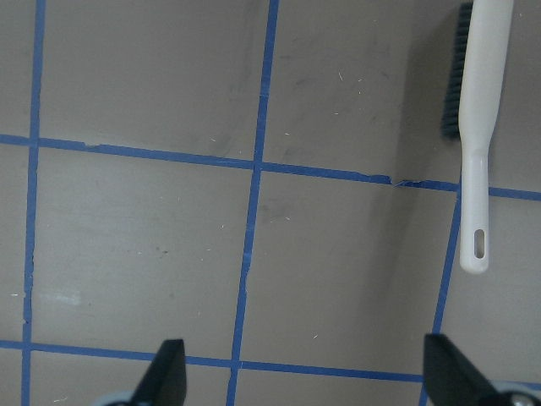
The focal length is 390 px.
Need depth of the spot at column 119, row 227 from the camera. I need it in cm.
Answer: 44 cm
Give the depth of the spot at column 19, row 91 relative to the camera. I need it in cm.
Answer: 42 cm
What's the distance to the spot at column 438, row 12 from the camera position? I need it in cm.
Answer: 42 cm
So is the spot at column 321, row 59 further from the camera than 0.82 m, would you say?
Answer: No
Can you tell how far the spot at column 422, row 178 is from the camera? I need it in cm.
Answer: 45 cm
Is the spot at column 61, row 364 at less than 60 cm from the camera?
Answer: Yes
